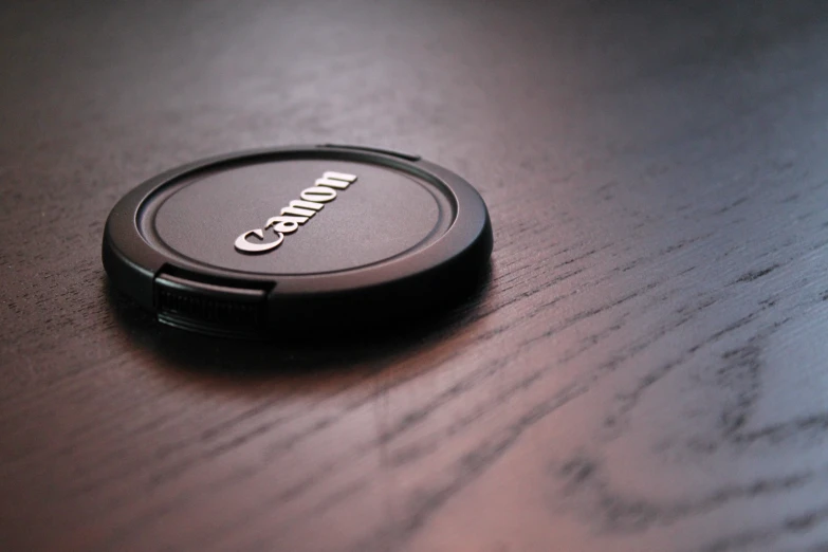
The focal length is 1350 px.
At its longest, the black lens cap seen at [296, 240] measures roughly six centimetres.
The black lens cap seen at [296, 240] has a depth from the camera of twenty centimetres.
